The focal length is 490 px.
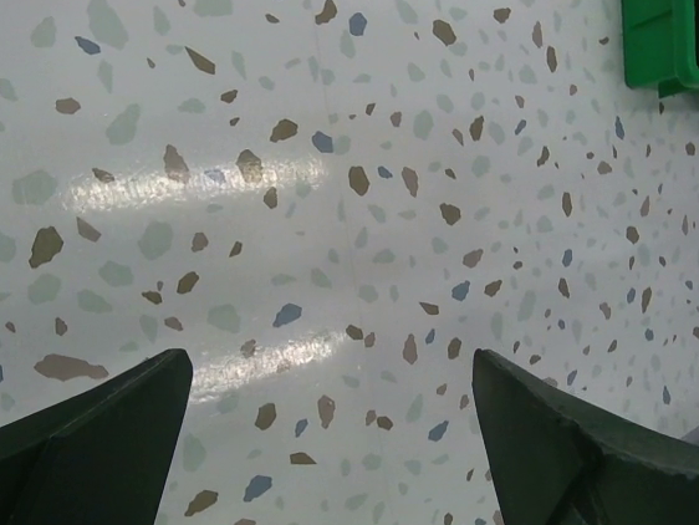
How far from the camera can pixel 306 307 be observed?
11.63 inches

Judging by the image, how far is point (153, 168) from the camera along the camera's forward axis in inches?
10.01

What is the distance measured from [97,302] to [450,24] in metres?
0.294

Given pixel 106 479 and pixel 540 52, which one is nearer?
pixel 106 479

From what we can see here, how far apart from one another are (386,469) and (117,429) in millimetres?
257

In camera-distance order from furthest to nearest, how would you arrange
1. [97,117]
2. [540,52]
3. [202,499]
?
[540,52] → [202,499] → [97,117]

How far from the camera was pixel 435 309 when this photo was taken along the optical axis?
1.125 ft

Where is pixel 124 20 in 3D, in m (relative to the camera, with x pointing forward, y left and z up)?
(0.248, 0.113, 0.122)

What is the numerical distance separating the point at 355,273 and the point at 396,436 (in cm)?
11.6

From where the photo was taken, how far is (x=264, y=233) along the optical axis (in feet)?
0.927

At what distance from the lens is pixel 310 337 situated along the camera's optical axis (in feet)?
0.973

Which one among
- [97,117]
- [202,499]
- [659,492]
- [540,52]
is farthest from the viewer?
[540,52]

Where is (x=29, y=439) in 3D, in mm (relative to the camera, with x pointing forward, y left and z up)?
(80, 53, -30)

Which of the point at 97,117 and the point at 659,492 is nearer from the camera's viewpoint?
the point at 659,492

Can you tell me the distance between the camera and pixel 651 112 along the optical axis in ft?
1.535

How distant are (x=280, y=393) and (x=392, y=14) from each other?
0.255 m

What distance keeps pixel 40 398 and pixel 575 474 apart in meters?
0.241

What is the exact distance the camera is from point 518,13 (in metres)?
0.380

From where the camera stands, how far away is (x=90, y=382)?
23.9cm

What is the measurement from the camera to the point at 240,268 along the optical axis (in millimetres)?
276

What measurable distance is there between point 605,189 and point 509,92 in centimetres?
13.8

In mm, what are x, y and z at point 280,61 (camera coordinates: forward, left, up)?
(287, 40, 117)

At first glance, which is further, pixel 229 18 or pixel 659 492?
pixel 229 18
